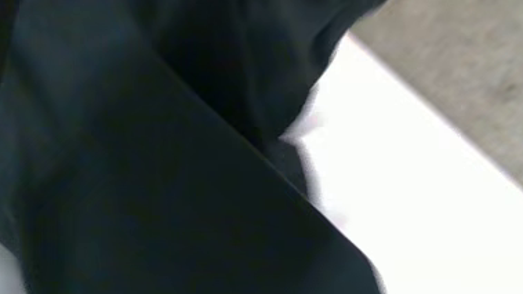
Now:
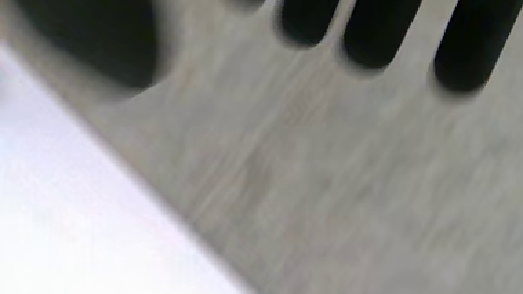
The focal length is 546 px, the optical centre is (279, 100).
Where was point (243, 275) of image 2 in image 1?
[391, 63]
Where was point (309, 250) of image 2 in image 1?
[455, 38]
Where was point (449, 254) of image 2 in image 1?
out of view
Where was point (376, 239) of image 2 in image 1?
[522, 24]
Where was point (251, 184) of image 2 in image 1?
out of view
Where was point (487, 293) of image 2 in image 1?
out of view
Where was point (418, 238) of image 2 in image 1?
out of view
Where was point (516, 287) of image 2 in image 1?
out of view
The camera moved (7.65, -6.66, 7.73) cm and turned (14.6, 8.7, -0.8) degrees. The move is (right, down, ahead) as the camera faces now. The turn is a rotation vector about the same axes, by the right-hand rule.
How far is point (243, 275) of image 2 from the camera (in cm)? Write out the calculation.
In image 1: (391, 63)
Lens distortion: small
Corrected for the turn = (391, 63) rotated by (-14.6, -8.7, 0.8) degrees = (307, 204)
Shift in y = 204 - 275 = -71 px
Pixels from centre = 204 - 100 = 104 px
Depth = (focal length * move down - pixels from centre * move ahead) / shift = (546 * (-6.66) - 104 * 7.73) / (-71) = (-3636.36 - 803.92) / (-71) = -4440.28 / (-71) = 62.5 cm
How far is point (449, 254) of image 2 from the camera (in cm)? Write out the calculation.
In image 1: out of view, so can't triangulate
Depth ≈ 54.3 cm
